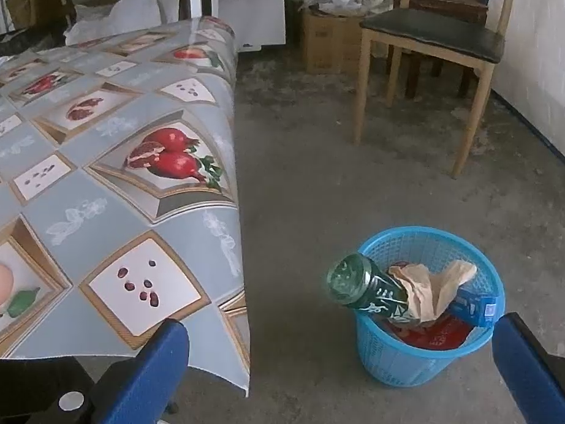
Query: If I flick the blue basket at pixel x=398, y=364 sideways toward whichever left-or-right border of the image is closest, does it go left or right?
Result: right
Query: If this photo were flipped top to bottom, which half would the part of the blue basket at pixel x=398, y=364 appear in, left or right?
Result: right
